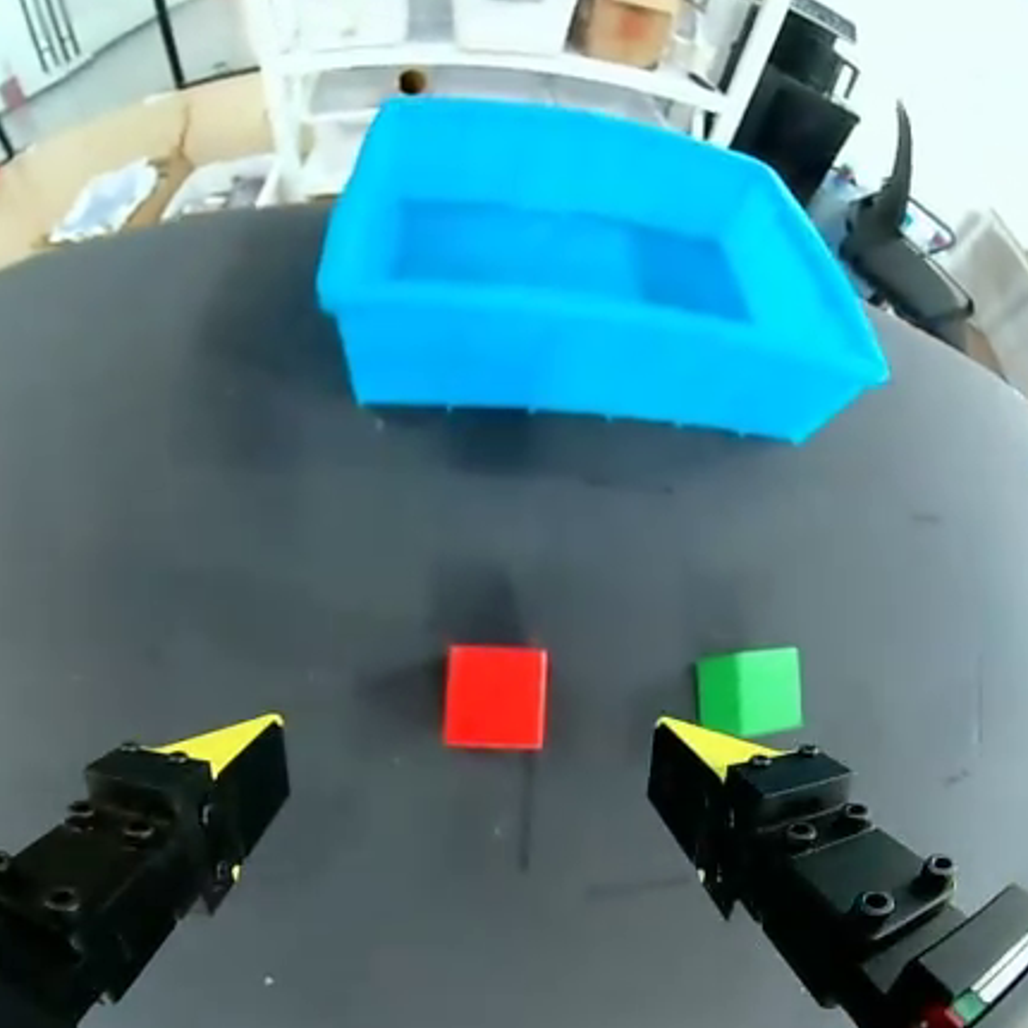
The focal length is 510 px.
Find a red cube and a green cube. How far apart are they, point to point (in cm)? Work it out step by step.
Red cube: at (496, 696), depth ≈ 14.5 cm
Green cube: at (749, 692), depth ≈ 15.0 cm
Offset in the image plane ≈ 8.9 cm
Depth offset = 15.0 - 14.5 = 0.5 cm
Straight-line distance = √(offset in the image plane² + depth offset²) = √(8.9² + 0.5²) = 8.9 cm
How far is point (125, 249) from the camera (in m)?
0.234
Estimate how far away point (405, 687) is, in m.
0.171
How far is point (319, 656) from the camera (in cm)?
17.1
